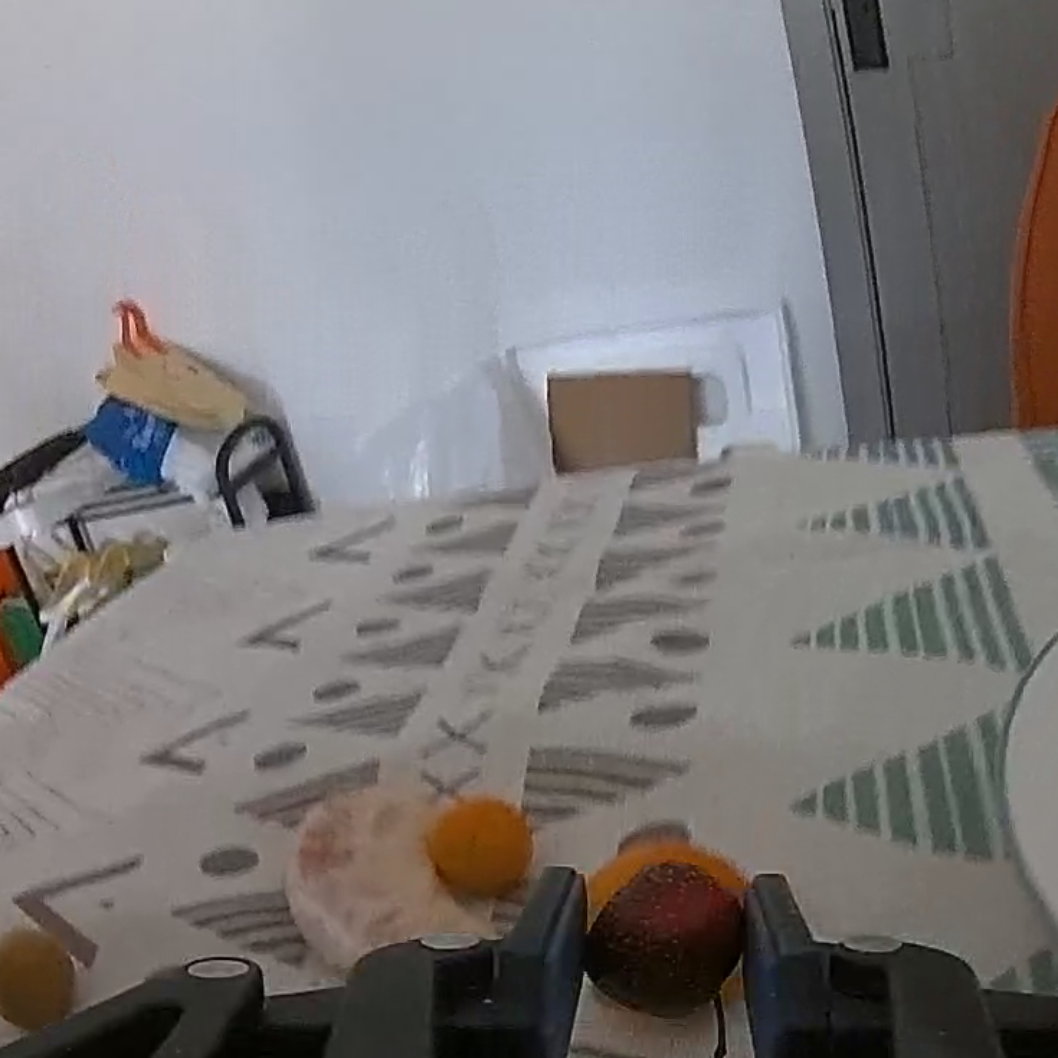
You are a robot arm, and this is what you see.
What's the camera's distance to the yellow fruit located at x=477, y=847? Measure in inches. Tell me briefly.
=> The yellow fruit located at x=477, y=847 is at a depth of 10.1 in.
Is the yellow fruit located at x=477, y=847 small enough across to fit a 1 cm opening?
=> no
